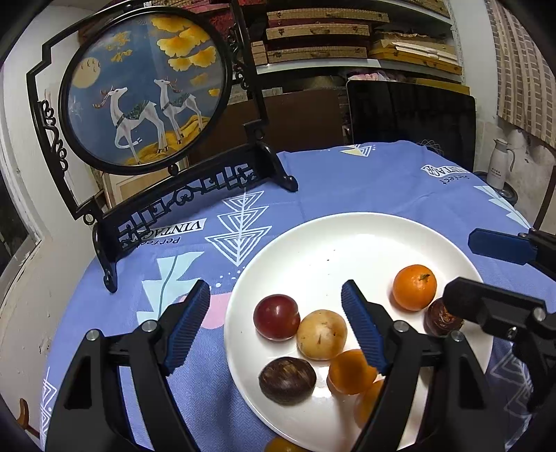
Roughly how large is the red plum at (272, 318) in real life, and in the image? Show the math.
True size ≈ 3.8 cm
Edge pixels: (253, 323), (299, 313)
Size in pixels = sqrt((299 - 253)^2 + (323 - 313)^2) = 47 px
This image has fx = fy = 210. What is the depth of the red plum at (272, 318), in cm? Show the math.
Depth = focal length * true size / size in pixels = 210 * 3.8 / 47 = 17.0 cm
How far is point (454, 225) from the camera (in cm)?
23.6
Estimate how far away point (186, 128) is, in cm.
30.6
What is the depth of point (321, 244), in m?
0.250
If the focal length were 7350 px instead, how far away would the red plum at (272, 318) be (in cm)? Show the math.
Depth = focal length * true size / size in pixels = 7350 * 3.8 / 47 = 594.3 cm
